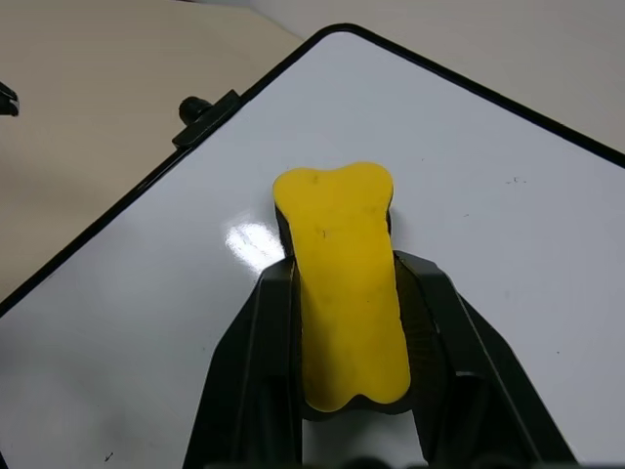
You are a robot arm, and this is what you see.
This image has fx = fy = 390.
What's the depth to pixel 289,85? Reply in plain English.
Looking through the camera, pixel 289,85 is about 15 centimeters away.
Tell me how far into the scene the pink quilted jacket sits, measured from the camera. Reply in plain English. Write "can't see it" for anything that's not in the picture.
can't see it
